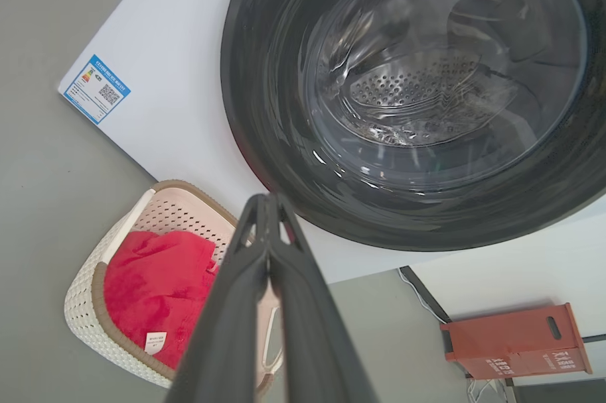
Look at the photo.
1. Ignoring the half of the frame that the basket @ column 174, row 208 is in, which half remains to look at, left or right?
right
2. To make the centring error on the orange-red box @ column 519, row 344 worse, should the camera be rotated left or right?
left
